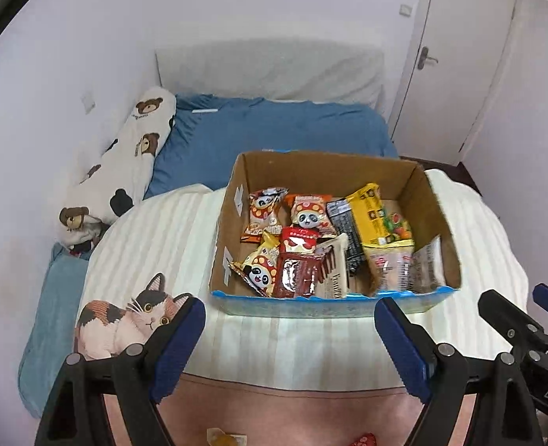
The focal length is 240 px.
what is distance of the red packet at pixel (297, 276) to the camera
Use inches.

Looks like 13.8 inches.

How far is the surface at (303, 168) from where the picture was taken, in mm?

Approximately 422 millimeters.

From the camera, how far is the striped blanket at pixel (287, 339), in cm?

Approximately 32.7 centimeters.

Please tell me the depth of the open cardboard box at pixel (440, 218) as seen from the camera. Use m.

Approximately 0.320 meters.

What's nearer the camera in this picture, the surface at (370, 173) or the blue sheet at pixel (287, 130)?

Pretty sure it's the surface at (370, 173).

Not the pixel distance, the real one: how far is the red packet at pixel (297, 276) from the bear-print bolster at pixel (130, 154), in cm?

roughly 118.4 centimeters

